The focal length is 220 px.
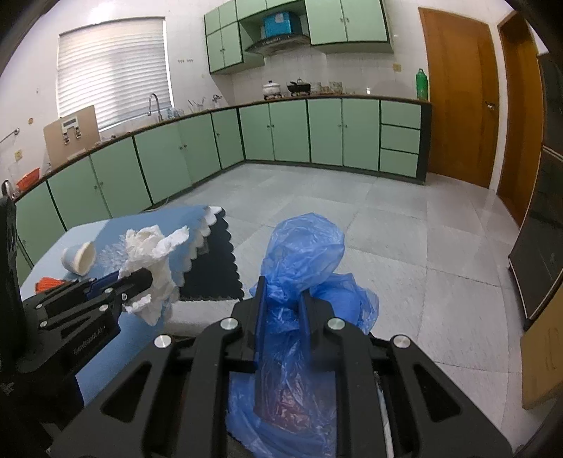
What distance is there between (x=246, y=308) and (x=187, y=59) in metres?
3.155

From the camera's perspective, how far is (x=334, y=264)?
0.411 feet

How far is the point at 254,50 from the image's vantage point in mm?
1882

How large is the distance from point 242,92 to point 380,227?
9.090 feet

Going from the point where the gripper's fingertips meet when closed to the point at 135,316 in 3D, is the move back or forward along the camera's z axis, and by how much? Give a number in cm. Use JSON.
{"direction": "forward", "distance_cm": 8.8}

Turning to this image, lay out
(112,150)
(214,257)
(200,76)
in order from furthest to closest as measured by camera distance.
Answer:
(200,76)
(112,150)
(214,257)

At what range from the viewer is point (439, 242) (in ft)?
3.291

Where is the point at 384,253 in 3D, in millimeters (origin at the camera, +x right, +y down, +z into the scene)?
(516, 112, 1004)

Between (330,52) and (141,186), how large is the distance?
2401 mm

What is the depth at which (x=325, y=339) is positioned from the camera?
0.243 feet

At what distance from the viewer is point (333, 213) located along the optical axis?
4.544 feet

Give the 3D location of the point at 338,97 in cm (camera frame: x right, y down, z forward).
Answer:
(51.5, -123.1, 166.6)

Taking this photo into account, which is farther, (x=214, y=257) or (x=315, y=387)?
(x=214, y=257)

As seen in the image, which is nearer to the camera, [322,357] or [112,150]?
[322,357]

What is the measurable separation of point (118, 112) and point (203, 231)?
2276 millimetres

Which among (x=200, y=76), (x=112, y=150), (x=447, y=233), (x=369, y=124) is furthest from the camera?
(x=200, y=76)

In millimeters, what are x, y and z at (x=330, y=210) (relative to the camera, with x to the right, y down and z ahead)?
(325, -140, 1429)

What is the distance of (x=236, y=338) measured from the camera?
0.241 ft

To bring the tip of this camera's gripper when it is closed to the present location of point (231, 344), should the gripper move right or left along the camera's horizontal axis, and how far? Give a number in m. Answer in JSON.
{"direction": "left", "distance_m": 0.020}

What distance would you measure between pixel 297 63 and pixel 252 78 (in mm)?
736

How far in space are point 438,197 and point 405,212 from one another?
51.5cm

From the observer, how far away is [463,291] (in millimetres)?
697

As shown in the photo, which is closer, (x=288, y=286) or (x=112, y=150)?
(x=288, y=286)

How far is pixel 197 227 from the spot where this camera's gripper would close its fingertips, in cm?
34.1

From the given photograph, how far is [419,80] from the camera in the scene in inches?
52.85

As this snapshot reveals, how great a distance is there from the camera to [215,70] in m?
2.230

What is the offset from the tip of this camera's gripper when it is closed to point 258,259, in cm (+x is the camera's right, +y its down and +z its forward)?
(-12.2, 10.9, 95.1)
